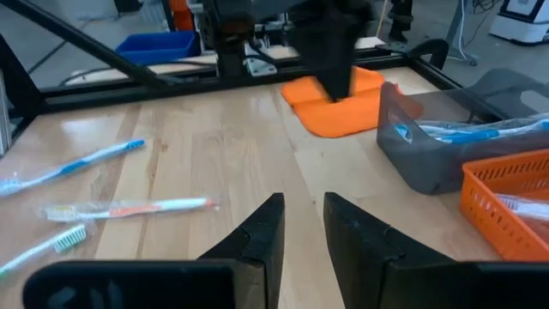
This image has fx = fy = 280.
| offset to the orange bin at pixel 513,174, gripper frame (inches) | right: 9.4, down: 2.5, forward: 6.6 |
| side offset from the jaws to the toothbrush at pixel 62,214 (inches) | left: 9.9 |
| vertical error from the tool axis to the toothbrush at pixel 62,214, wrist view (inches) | down: 4.5 |
